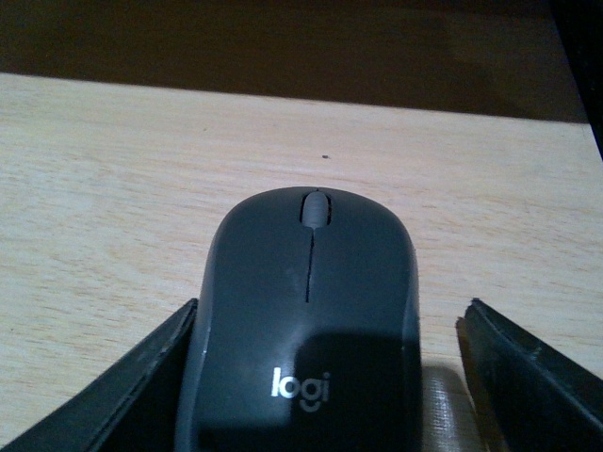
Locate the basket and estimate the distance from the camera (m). I can't find the basket in this picture.
Find the mouse. Give the pixel, then the depth in m. (x=312, y=312), 0.083m
